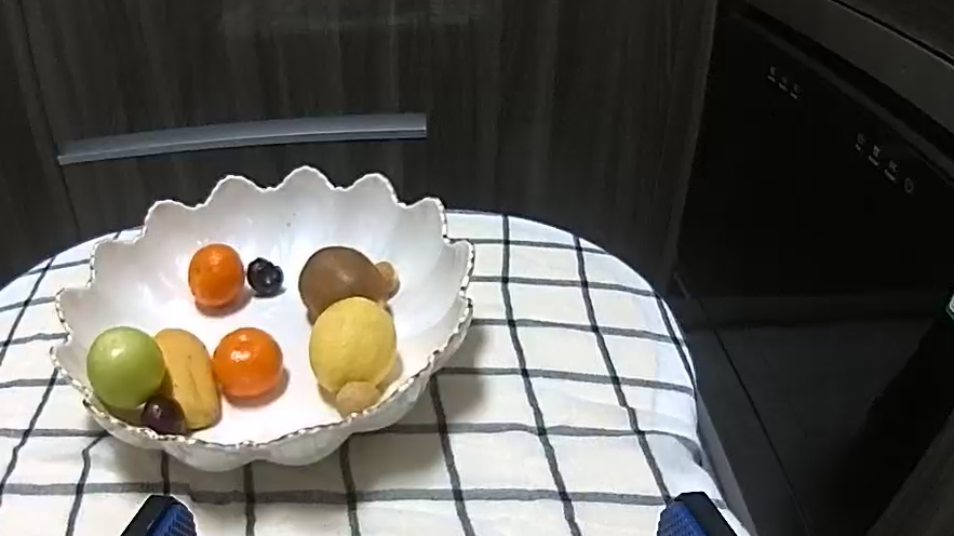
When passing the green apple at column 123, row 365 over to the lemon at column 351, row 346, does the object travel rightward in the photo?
Yes
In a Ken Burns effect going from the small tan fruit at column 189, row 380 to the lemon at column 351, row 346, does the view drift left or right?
Right
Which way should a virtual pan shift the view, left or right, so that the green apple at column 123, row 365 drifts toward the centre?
Left
